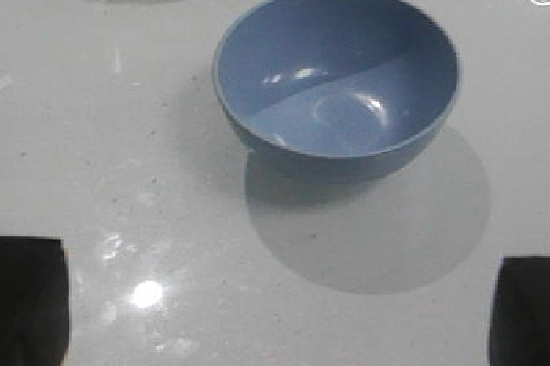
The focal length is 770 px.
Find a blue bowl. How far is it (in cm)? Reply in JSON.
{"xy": [338, 77], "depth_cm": 47.9}
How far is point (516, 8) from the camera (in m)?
0.533
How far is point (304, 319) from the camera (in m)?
0.377
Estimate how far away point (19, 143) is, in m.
0.460
